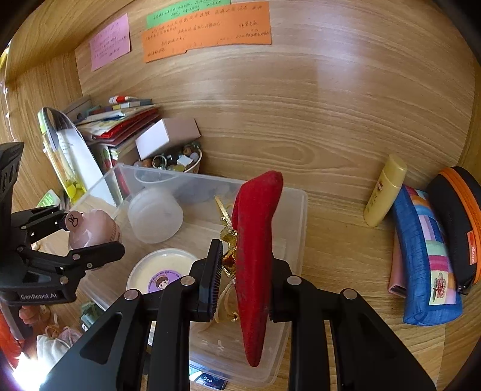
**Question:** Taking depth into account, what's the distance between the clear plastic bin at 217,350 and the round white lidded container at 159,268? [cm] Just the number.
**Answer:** 9

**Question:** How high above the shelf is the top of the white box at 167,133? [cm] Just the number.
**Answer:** 12

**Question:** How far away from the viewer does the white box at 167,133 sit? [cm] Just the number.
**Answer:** 21

